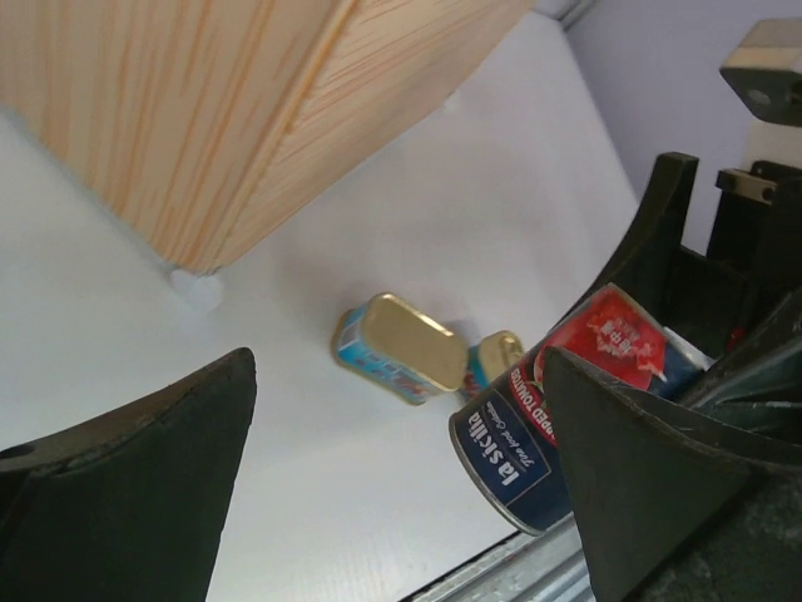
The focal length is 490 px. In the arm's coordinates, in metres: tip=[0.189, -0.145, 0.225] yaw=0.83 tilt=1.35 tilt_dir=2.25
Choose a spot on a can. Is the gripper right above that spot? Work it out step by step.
Can: at (391, 344)
Going straight down, the gripper lands at: (218, 448)
Offset right in the image ≈ 0.102 m
Offset up in the image ≈ 0.076 m
Image right, in the arm's axes = (cos(yaw), sin(yaw)) = (cos(0.83), sin(0.83)) = (0.675, 0.738)
Image up, in the arm's axes = (-sin(yaw), cos(yaw)) = (-0.738, 0.675)
Move = offset right · image right + offset up · image up = 0.102 · (0.675, 0.738) + 0.076 · (-0.738, 0.675) = (0.013, 0.127) m
Target = tip + move = (0.189, -0.145) + (0.013, 0.127) = (0.202, -0.018) m
Length of the move = √(0.013² + 0.127²) = 0.128 m
Lined up (within 0.02 m)? 0.128 ≥ 0.02, so no
